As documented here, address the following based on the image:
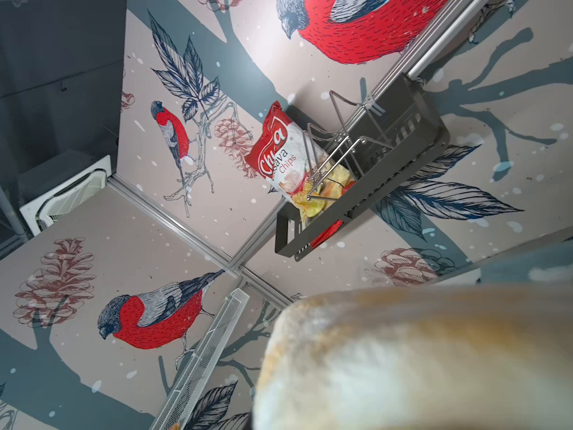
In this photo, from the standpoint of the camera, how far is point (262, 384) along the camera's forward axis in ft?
0.24

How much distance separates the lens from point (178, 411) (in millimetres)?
635

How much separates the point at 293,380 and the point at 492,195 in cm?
61.3

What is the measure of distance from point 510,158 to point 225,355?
2.960 feet

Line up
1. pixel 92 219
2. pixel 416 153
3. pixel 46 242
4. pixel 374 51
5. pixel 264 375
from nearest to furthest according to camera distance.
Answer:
pixel 264 375
pixel 416 153
pixel 374 51
pixel 46 242
pixel 92 219

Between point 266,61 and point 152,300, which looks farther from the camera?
point 152,300

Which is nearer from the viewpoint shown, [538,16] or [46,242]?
[538,16]

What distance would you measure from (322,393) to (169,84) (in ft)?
2.31

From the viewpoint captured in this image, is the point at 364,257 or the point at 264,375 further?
the point at 364,257

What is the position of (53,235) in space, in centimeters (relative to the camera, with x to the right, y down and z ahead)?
(-70.5, 5.7, 72.1)

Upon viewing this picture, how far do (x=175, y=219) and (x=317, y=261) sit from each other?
1.800 ft

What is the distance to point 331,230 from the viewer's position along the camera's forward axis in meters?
0.48

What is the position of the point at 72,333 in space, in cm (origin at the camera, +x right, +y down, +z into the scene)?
(-57.8, 29.7, 64.7)

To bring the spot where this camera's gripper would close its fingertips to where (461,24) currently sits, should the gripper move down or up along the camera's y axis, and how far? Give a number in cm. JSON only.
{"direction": "up", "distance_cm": 29.0}

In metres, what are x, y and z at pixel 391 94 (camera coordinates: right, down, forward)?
(0.172, -0.185, 0.395)

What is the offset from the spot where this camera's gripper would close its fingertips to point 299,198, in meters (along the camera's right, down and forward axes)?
(0.025, -0.080, 0.382)

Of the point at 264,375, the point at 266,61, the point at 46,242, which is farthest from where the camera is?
the point at 46,242

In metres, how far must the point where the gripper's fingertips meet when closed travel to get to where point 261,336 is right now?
0.90

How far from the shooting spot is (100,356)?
2.149ft

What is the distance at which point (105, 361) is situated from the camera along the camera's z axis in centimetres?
65.5

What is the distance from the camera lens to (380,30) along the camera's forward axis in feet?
1.34

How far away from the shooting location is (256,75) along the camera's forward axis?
0.52 meters

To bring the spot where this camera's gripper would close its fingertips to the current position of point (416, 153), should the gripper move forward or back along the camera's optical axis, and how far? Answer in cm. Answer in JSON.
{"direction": "forward", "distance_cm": 24.1}

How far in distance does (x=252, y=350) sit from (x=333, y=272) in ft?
1.29

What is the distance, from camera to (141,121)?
0.69 m

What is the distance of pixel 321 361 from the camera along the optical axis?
7.2 cm

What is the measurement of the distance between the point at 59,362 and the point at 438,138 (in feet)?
3.11
